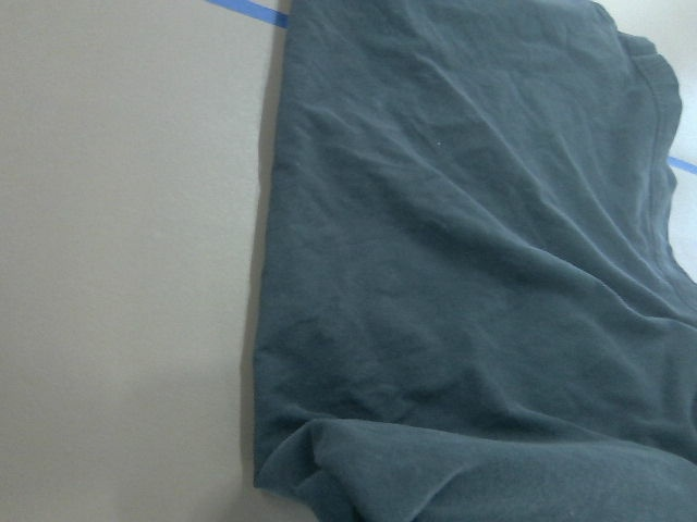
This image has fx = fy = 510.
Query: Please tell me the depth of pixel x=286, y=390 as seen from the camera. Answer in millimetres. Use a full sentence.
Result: The camera is separated from pixel x=286, y=390 by 230 mm.
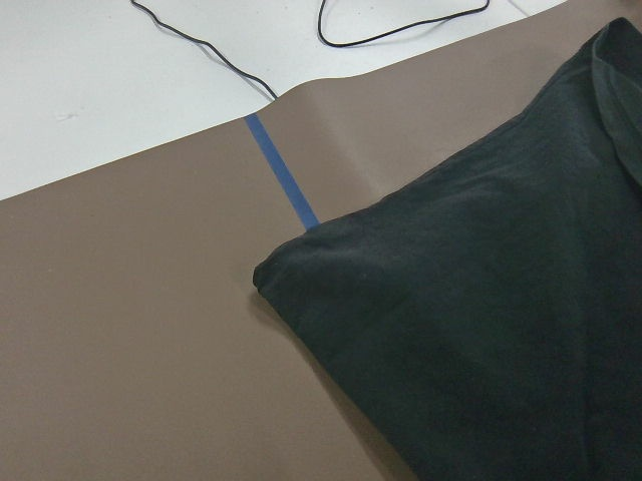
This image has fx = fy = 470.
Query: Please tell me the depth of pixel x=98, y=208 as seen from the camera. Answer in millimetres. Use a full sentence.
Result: The camera is separated from pixel x=98, y=208 by 313 mm.
